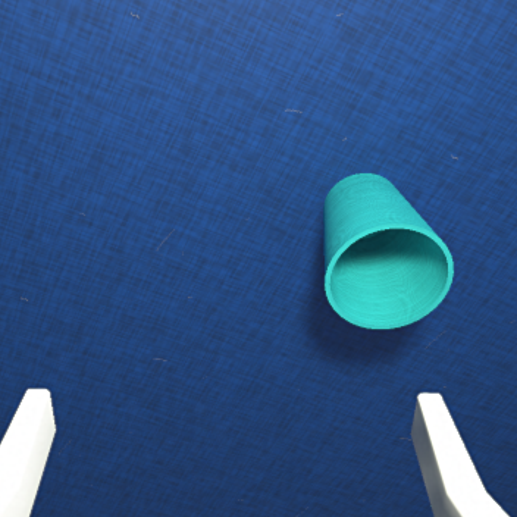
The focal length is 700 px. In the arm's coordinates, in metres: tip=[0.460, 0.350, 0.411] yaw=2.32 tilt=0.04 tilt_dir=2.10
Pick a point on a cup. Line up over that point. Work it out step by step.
Cup: at (381, 260)
Where the gripper would land: (215, 4)
Offset right in the picture ≈ 0.110 m
Offset up in the picture ≈ -0.162 m
Picture right, in the arm's axes = (cos(yaw), sin(yaw)) = (cos(2.32), sin(2.32)) = (-0.681, 0.732)
Picture up, in the arm's axes = (-sin(yaw), cos(yaw)) = (-0.732, -0.681)
Move = offset right · picture right + offset up · picture up = 0.110 · (-0.681, 0.732) + (-0.162) · (-0.732, -0.681) = (0.044, 0.191) m
Target = tip + move = (0.460, 0.350) + (0.044, 0.191) = (0.504, 0.541) m
Length of the move = √(0.044² + 0.191²) = 0.196 m
Lined up before moving (within 0.02 m)? 0.196 ≥ 0.02, so no
